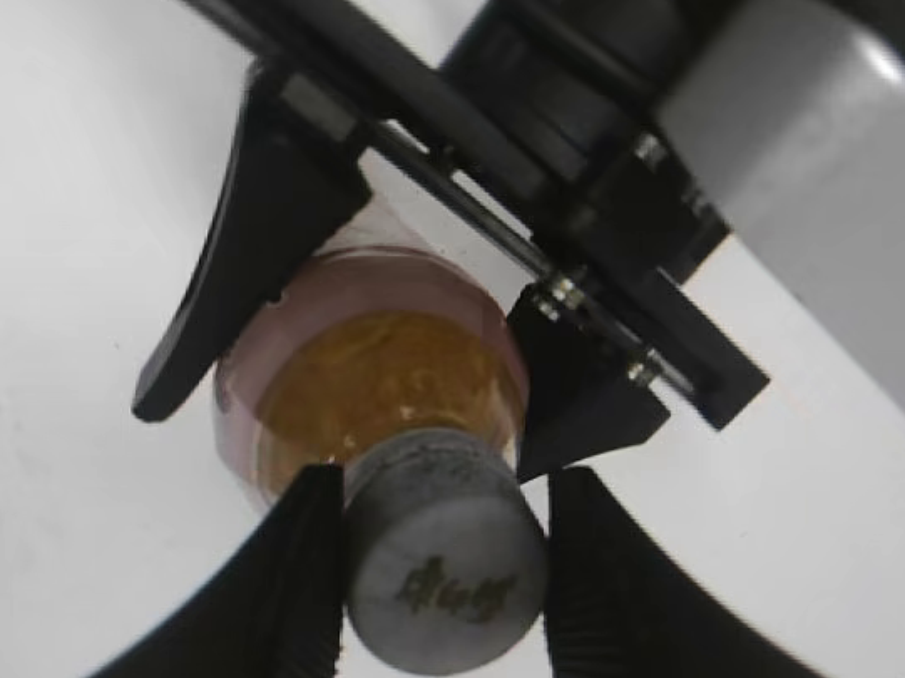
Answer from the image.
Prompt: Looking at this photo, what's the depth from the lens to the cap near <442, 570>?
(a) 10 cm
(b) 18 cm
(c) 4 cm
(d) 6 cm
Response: (a)

